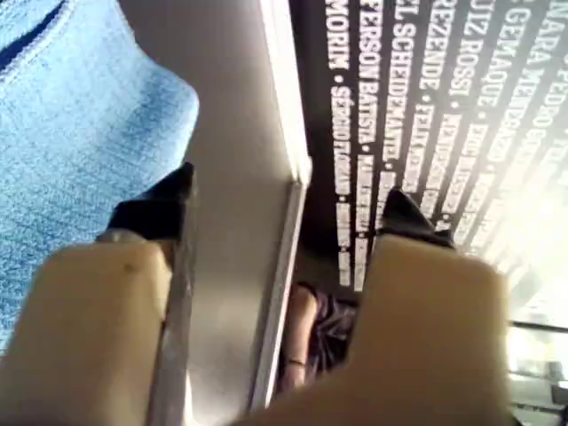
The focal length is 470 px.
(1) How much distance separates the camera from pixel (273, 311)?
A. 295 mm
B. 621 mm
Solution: B
